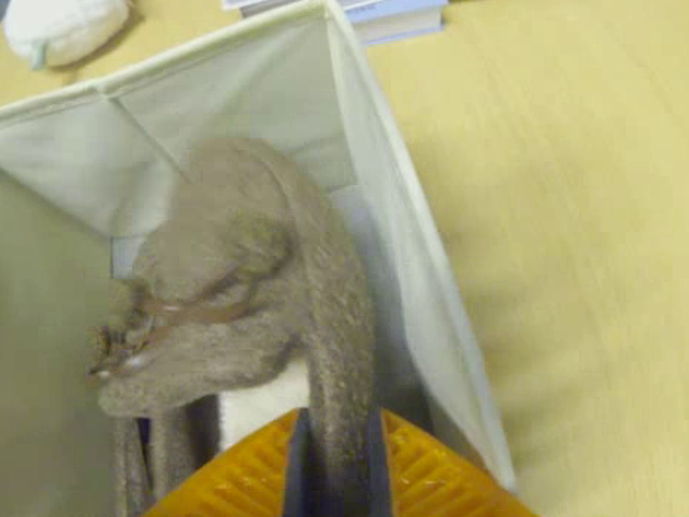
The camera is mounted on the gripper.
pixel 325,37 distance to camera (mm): 167
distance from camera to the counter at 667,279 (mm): 263
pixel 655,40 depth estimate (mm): 340
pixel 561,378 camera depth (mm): 251
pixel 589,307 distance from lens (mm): 264
